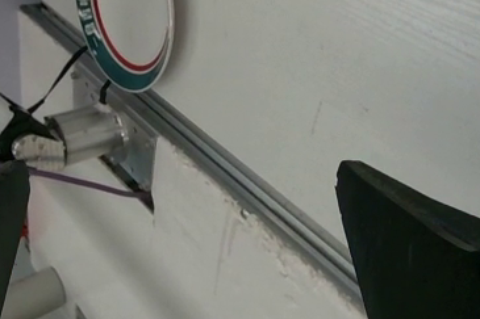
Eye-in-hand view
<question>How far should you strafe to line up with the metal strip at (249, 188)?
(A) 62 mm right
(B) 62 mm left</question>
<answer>A</answer>
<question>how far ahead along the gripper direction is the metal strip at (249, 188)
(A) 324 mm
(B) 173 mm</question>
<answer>B</answer>
